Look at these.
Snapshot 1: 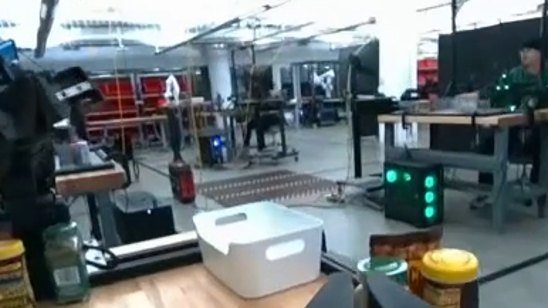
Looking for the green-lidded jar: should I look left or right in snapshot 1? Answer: Left
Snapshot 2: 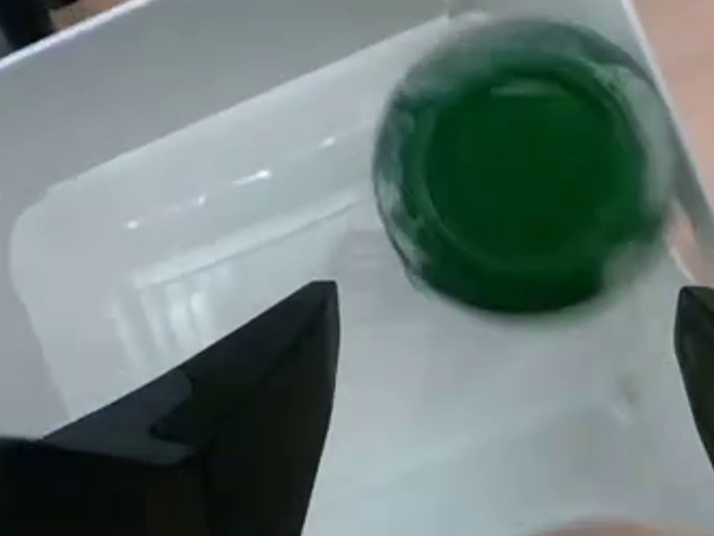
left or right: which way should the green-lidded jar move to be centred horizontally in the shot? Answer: Left
